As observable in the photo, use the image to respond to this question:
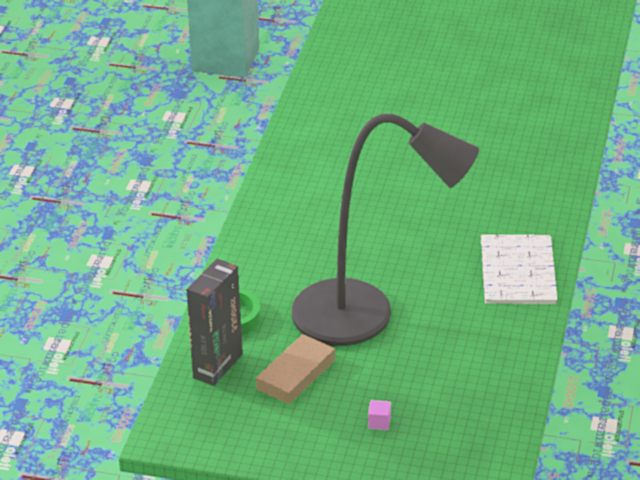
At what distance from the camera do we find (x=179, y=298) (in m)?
4.731

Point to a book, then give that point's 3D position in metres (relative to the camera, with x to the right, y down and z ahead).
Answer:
(518, 269), at (0.329, 0.049, 3.344)

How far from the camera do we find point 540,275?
333.1 cm

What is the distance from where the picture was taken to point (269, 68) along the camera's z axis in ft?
18.041

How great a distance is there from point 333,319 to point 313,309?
0.041 metres

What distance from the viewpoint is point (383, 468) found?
2994 mm

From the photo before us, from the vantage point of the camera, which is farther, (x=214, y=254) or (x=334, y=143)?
(x=334, y=143)

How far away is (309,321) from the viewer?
3.235 metres

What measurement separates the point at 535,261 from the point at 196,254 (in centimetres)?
163.8

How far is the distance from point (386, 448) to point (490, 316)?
35.1 centimetres

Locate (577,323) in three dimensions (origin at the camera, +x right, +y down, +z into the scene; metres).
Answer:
(0.592, 0.192, 4.636)

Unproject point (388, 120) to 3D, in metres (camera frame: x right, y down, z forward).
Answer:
(0.102, -0.178, 3.006)

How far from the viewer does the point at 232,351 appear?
124.55 inches

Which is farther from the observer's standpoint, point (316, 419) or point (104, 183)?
point (104, 183)

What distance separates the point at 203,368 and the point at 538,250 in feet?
2.065

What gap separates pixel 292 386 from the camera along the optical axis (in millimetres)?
3102

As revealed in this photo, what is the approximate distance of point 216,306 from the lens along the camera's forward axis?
3.066 m

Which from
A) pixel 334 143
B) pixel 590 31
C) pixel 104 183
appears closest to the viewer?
pixel 334 143
